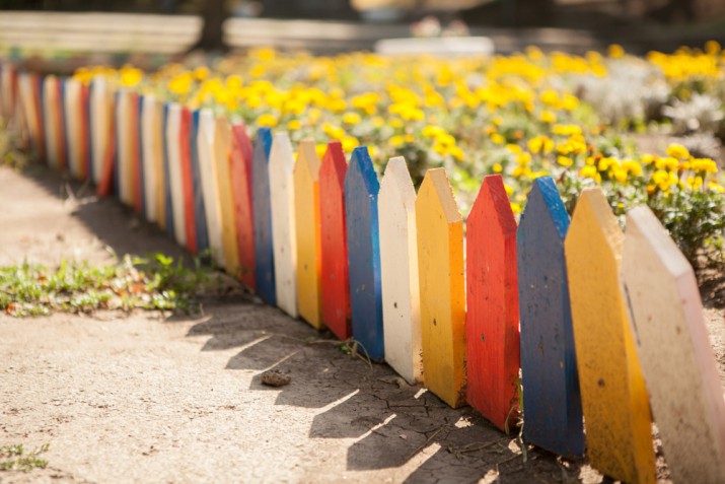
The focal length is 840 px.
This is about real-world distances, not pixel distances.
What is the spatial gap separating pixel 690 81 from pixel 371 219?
5.33 m

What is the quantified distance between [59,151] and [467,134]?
3416 millimetres

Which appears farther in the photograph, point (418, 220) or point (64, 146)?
point (64, 146)

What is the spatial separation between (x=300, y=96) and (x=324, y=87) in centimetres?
216

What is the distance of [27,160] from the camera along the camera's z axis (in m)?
7.36

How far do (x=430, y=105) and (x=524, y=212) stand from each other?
12.0 ft

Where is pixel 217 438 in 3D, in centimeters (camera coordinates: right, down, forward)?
(-46, 63, 271)

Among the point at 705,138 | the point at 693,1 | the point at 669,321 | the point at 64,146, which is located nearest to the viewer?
the point at 669,321

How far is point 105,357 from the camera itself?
3.36 m

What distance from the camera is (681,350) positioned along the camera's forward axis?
2.12 m

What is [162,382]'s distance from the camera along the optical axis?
10.3 feet

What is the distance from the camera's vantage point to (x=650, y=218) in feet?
7.07

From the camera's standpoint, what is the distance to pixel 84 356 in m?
3.36

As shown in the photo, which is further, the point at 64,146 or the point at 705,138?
the point at 64,146

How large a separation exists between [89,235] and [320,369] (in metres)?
2.40

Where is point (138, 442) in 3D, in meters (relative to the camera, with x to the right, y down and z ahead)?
(-0.71, 0.64, 2.68)

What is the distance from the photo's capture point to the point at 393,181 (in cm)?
300

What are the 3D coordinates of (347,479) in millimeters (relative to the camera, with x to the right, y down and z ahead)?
(-44, 692, 2463)

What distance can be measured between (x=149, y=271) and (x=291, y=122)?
134cm

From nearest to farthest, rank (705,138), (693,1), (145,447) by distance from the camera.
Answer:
(145,447), (705,138), (693,1)

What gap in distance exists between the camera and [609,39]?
61.8ft

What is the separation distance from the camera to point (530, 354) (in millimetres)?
2562

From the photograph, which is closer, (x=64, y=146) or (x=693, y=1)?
(x=64, y=146)
